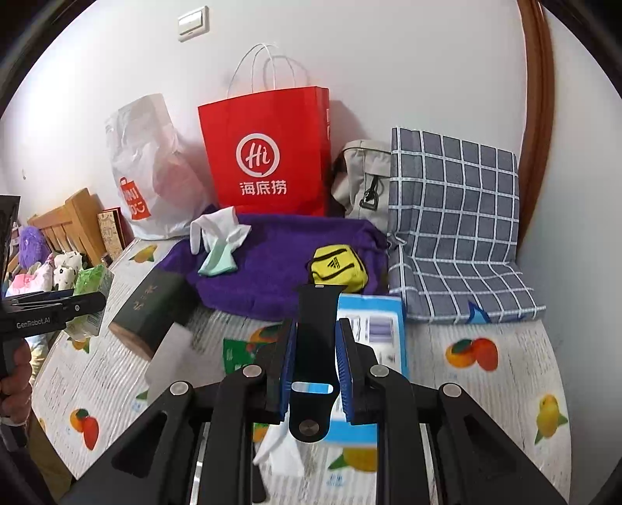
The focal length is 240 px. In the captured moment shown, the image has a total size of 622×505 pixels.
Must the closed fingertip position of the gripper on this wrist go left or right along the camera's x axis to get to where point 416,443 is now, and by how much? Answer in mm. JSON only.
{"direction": "right", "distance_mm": 24}

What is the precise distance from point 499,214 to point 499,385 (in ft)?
0.94

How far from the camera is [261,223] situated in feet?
1.50

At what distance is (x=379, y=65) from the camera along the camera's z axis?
1.130ft

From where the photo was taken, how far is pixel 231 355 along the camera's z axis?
0.25 m

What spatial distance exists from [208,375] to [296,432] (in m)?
0.18

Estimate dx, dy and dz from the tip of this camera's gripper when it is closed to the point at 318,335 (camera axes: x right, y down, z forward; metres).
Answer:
(0.000, -0.001, -0.011)

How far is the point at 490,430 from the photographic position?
42mm

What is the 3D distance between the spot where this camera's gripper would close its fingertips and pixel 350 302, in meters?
0.13

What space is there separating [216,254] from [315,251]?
0.554ft

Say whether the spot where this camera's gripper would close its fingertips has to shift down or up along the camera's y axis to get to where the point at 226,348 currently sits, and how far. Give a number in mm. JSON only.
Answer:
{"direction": "down", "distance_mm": 64}

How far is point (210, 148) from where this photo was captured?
0.39 metres

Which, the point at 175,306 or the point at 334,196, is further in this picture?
the point at 334,196

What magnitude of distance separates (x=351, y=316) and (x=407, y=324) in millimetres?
102

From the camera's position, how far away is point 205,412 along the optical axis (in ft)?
0.20

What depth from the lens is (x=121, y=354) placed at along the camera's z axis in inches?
9.97

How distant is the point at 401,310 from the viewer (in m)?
0.24

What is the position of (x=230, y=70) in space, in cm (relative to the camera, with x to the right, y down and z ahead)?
(-19.1, -43.0, 37.7)

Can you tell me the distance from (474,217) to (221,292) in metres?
0.41

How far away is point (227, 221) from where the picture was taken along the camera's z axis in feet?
1.32

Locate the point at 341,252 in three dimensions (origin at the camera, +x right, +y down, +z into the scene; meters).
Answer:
(0.038, -0.017, 0.359)

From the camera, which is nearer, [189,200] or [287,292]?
[287,292]

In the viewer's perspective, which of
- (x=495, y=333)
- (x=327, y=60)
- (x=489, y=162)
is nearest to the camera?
(x=495, y=333)

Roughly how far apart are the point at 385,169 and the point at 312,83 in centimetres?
24.6

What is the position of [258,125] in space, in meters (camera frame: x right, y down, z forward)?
(-0.100, -0.239, 0.354)

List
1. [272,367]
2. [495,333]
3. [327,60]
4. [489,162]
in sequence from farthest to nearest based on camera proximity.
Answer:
[327,60], [489,162], [495,333], [272,367]

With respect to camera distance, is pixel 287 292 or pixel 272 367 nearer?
pixel 272 367
